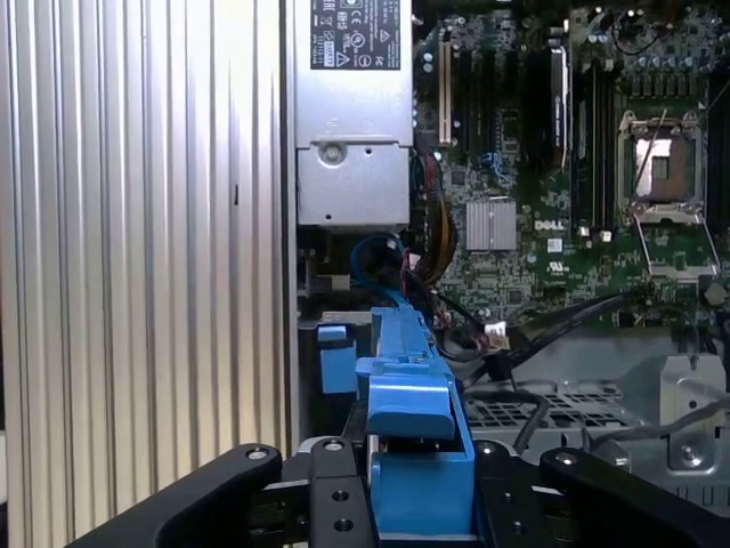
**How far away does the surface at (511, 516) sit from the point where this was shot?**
Close to 8.6 cm.

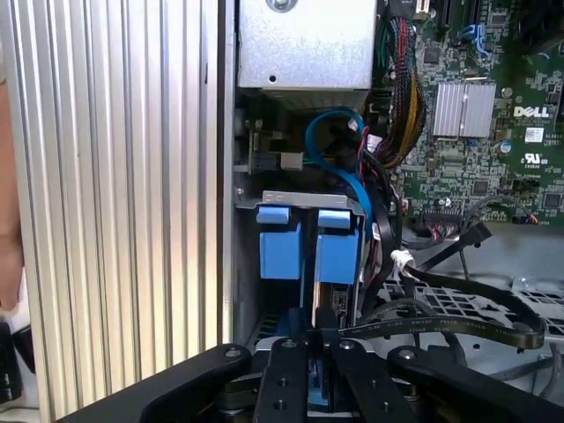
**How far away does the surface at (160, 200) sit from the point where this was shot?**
Close to 36.1 cm.

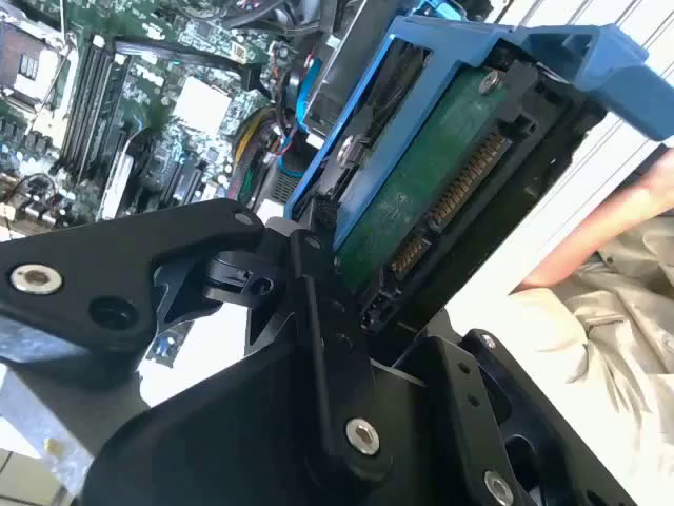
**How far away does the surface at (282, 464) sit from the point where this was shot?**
Close to 6.1 cm.

